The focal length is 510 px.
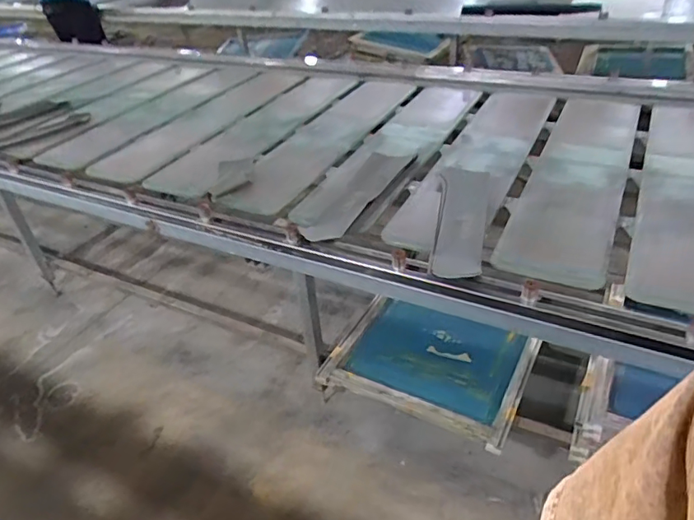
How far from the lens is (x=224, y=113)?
1.96 metres

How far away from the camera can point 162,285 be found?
216.6cm

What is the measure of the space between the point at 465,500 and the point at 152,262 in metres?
1.61

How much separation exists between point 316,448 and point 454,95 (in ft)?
3.91

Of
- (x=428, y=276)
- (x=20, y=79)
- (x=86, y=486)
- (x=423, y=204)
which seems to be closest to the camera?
(x=428, y=276)

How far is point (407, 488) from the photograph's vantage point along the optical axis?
4.420 feet

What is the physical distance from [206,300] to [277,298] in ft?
1.02

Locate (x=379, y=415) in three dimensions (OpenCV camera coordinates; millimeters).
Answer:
(99, 479, 1579)

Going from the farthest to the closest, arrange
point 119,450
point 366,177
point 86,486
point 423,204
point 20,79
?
point 20,79
point 119,450
point 86,486
point 366,177
point 423,204

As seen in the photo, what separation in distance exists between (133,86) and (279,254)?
1.39 metres

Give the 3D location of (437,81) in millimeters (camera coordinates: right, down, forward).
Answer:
(310, -612, 1747)

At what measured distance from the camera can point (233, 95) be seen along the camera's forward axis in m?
1.93

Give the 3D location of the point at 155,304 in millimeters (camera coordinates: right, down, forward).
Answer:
(-752, 176, 2007)

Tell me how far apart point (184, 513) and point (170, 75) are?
64.27 inches

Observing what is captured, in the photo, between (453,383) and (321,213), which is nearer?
(321,213)

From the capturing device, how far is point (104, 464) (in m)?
1.50

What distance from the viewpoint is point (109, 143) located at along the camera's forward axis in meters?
1.67

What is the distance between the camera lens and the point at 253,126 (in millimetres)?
1590

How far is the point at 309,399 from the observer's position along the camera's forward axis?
1.62 metres

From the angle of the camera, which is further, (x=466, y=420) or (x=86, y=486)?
(x=86, y=486)

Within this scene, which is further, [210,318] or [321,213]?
[210,318]

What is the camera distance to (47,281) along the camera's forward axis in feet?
6.86

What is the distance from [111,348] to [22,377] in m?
0.29
